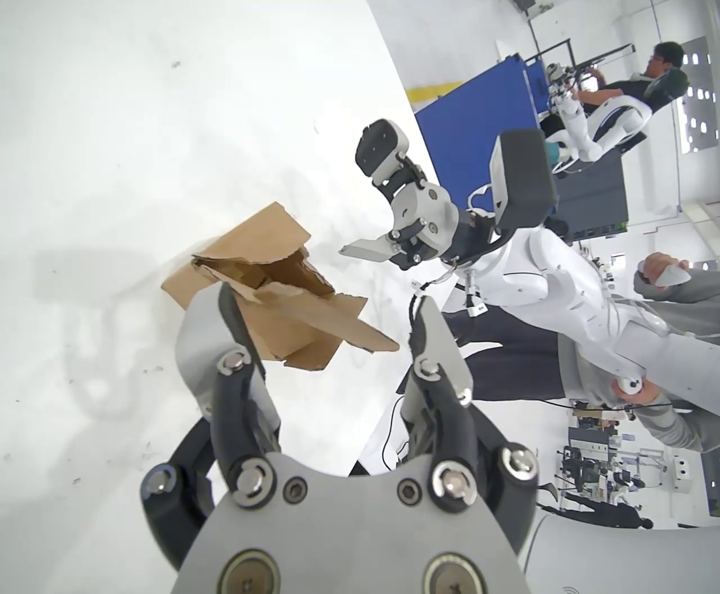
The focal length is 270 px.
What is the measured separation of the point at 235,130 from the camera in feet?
0.85

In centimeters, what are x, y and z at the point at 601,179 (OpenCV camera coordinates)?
(408.4, -201.7, 408.5)

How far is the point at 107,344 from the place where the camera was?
0.583ft

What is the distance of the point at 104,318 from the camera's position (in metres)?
0.18

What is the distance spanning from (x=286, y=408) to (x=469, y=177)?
1307mm

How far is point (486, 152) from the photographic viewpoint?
112.4 centimetres

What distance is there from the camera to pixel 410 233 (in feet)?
0.79

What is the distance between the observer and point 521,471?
0.07m

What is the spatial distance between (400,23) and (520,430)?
13.420ft

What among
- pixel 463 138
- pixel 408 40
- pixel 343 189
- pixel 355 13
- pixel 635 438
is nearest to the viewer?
pixel 343 189

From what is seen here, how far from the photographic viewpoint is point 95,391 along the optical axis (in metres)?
0.17

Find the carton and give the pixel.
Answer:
(263,298)

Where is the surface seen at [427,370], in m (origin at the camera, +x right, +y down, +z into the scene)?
(0.025, 0.022, 0.087)

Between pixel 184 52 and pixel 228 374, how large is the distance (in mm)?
310

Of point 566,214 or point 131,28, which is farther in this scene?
point 566,214

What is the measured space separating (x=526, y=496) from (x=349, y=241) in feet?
1.08

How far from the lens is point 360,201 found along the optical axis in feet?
1.27

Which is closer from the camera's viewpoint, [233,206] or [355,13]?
[233,206]
